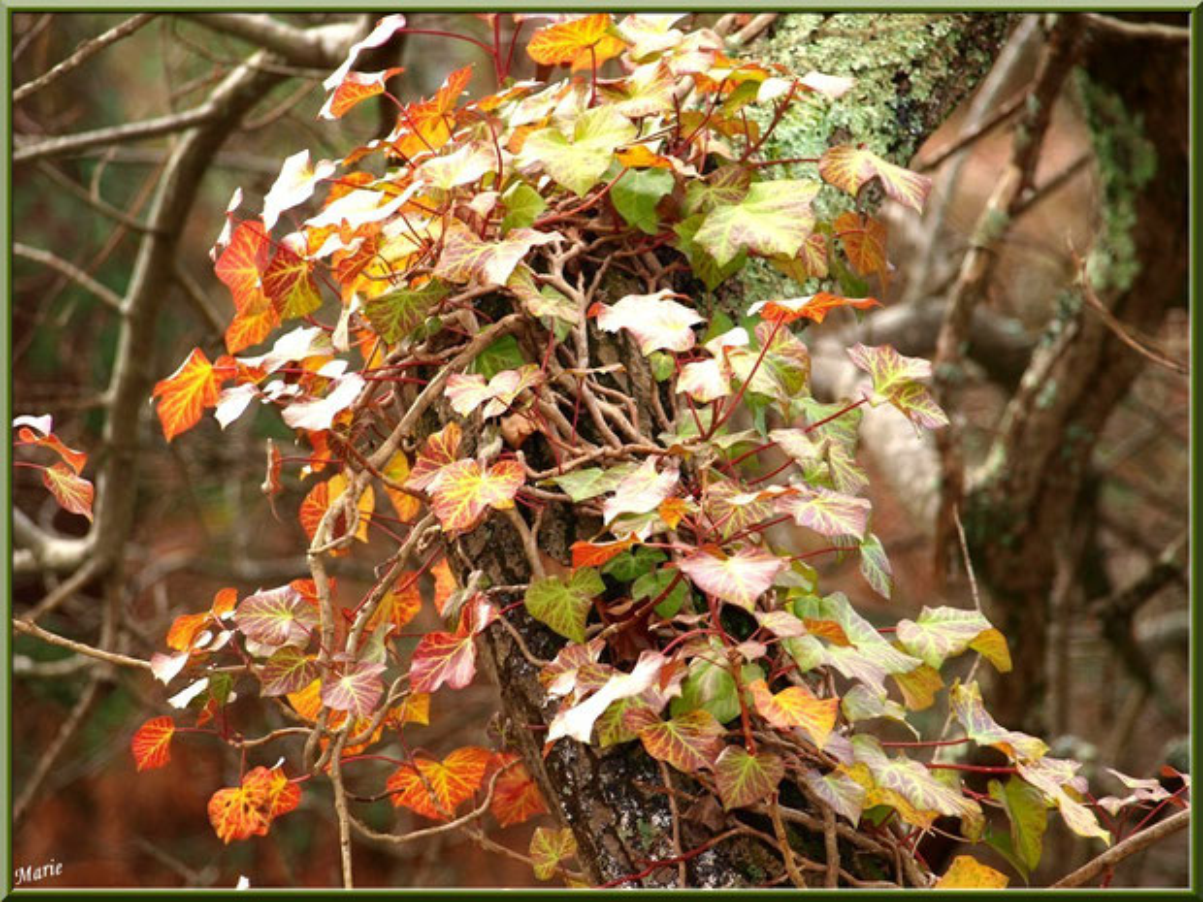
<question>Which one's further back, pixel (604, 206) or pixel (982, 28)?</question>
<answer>For pixel (604, 206) versus pixel (982, 28), the deeper object is pixel (982, 28).</answer>
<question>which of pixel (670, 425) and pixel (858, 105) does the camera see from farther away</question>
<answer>Of the pair pixel (670, 425) and pixel (858, 105), the one farther out is pixel (858, 105).</answer>
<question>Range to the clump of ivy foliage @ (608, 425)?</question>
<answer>From the look of it, the clump of ivy foliage @ (608, 425) is 35.0 inches from the camera.</answer>
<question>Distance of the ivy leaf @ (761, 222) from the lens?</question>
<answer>Measured from the camera, the ivy leaf @ (761, 222) is 34.9 inches away.</answer>
